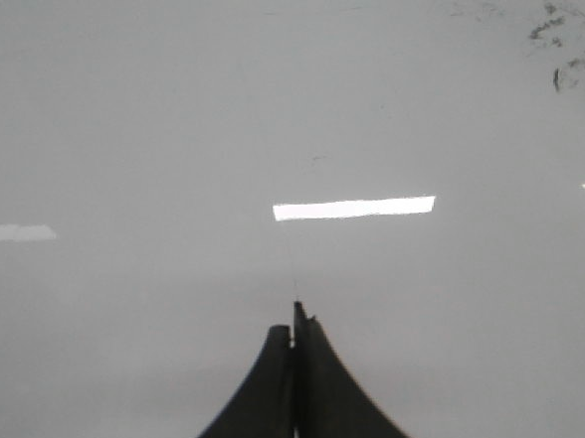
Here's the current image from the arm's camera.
**how far up or down should you move the gripper, in its own frame, to line up on the whiteboard seen at column 122, row 118? I need it in centimeters.**
2.3 cm up.

**How far in front of the end effector tip, along its axis, is the whiteboard seen at column 122, row 118? I need it in centimeters.**
~23.8 cm.

